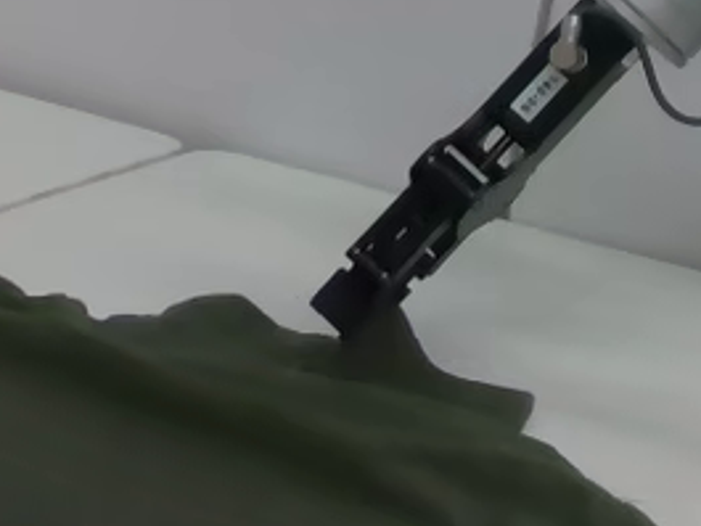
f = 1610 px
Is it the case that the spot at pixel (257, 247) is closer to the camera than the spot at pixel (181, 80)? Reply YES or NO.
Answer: YES
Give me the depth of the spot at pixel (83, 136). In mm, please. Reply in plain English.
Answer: Its depth is about 888 mm.
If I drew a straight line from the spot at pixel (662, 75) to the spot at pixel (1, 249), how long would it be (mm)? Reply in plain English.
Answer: Around 358 mm, point to point.
